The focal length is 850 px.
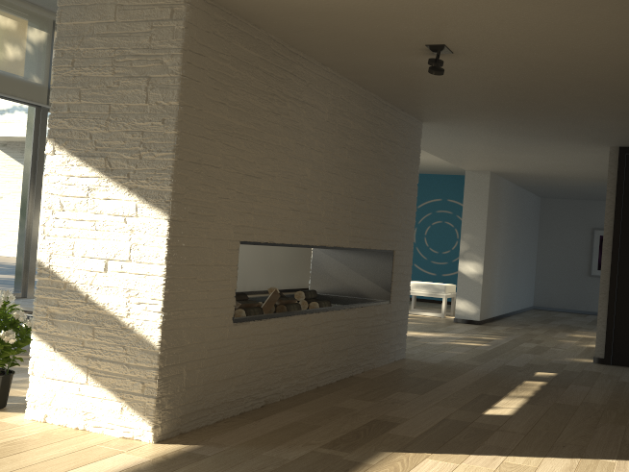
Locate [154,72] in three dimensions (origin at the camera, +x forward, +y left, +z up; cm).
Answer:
(367, 69, 71)

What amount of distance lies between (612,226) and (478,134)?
1.47 meters

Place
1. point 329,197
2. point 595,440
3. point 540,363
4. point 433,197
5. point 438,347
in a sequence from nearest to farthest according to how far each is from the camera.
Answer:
point 595,440 < point 329,197 < point 540,363 < point 438,347 < point 433,197

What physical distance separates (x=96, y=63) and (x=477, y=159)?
6385mm

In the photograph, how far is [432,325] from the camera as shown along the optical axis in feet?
33.7

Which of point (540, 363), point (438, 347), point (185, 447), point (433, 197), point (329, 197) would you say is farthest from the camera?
point (433, 197)

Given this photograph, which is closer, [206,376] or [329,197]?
[206,376]

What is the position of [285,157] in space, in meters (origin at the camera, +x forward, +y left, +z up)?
(4.63, 0.16, 0.43)

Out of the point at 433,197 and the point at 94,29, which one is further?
the point at 433,197

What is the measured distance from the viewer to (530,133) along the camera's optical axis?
7.23m

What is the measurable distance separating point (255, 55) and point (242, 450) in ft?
6.30

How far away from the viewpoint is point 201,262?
3874 millimetres

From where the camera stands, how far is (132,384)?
3658 mm

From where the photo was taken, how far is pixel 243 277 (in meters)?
12.9

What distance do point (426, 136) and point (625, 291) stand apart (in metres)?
2.26

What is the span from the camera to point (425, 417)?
464 cm

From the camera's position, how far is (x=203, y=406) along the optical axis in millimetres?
3978

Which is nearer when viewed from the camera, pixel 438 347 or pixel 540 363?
pixel 540 363

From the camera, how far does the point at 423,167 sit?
13.6m

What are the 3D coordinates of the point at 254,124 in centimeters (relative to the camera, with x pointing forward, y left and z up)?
(426, 30, 56)

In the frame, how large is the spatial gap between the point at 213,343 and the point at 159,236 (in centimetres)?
66

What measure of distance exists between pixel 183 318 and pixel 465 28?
187 cm

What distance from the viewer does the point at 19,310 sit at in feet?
13.3
